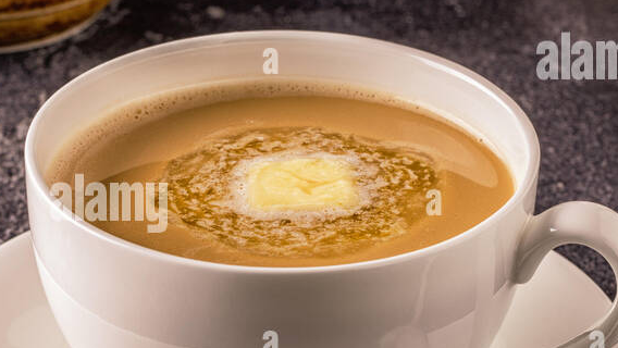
how long the white ceramic rim of cup at pixel (296, 35) in real life
No need to be exact. Use a full sentence.
Tip to tip, the white ceramic rim of cup at pixel (296, 35) measures about 103 millimeters.
Tell me how far into the scene the white coffee cup at pixel (310, 311) sits, measured from the camera. No need to be exact. Use a full sentence.
The camera's distance to the white coffee cup at pixel (310, 311) comes out to 446 millimeters.
Work out how far the white ceramic rim of cup at pixel (296, 35) is from the white coffee cup at pixel (310, 311). No need to be exact. Use a full sentence.
Taking depth into account, the white ceramic rim of cup at pixel (296, 35) and the white coffee cup at pixel (310, 311) are 86 millimeters apart.
